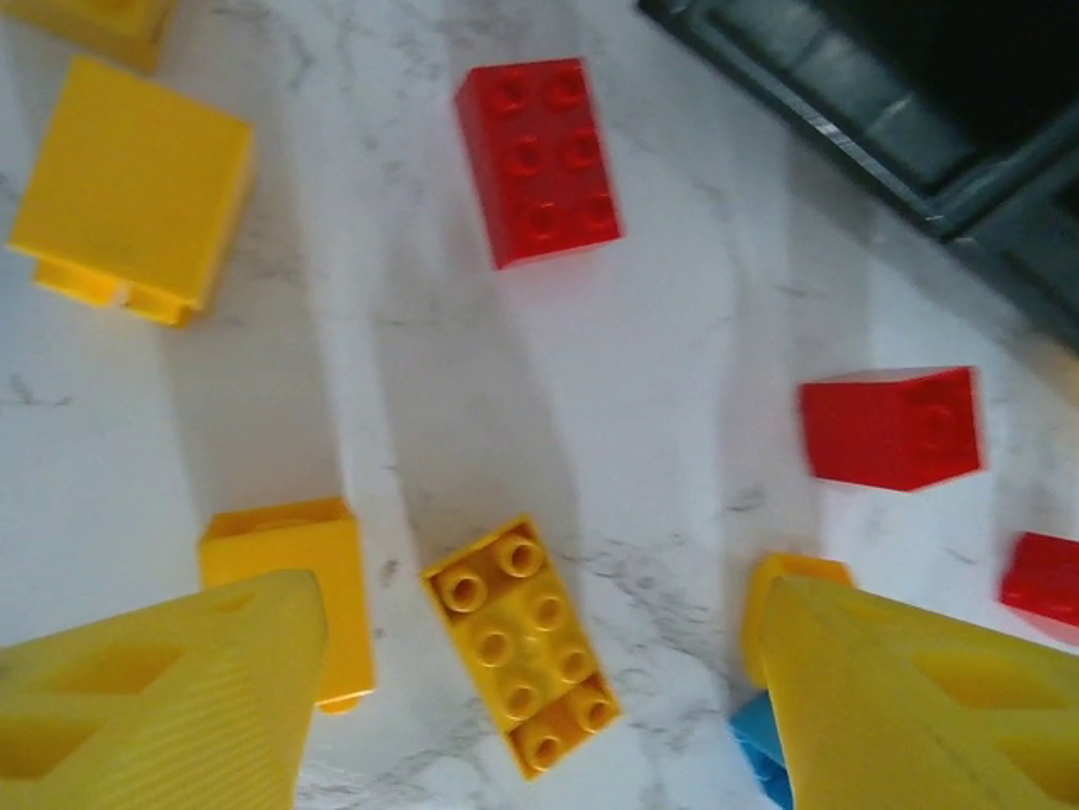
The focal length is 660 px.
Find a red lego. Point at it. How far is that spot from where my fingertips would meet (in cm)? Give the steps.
Where the fingertips would meet: at (543, 608), depth ≈ 9.5 cm
Red lego: at (530, 130), depth ≈ 16.4 cm
Ahead = object depth − fingertip depth = 16.4 − 9.5 = 6.9 cm
Right of the fingertips ≈ -0.3 cm
Down from the fingertips ≈ -9.7 cm
Straight-line distance = √(ahead² + right² + down²) = √(6.9² + (-0.3)² + (-9.7)²) = 11.9 cm
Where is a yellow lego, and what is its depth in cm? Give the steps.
Pixel: (499, 598)
Edges: (472, 675), (577, 622)
Size in pixels = √((577 − 472)² + (675 − 622)²) = 118 px
Real size ≈ 3.0 cm
Distance from the camera = focal length × real size / size in pixels = 660 × 3.0 / 118 = 16.8 cm
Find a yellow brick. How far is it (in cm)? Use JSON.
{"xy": [312, 535], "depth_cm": 13.9}
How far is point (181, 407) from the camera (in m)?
0.156
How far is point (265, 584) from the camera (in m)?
0.085
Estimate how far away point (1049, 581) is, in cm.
24.6
